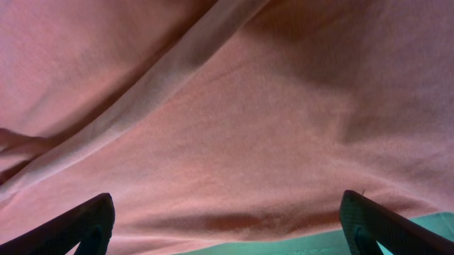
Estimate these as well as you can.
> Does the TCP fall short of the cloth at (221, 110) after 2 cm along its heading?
yes
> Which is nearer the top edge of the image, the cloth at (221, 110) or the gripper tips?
the cloth at (221, 110)
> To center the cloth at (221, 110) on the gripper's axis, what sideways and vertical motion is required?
0.2 cm left, then 2.5 cm up
